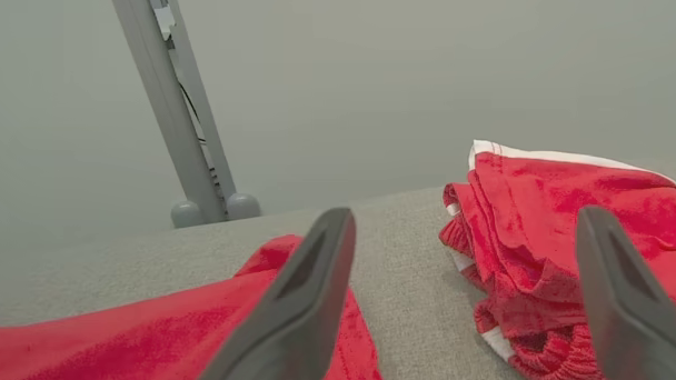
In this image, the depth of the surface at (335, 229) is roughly 9.9 centimetres.
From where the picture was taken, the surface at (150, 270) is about 40.5 centimetres away.
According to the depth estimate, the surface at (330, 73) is 70.4 centimetres from the camera.
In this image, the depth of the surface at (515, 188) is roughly 29.7 centimetres.
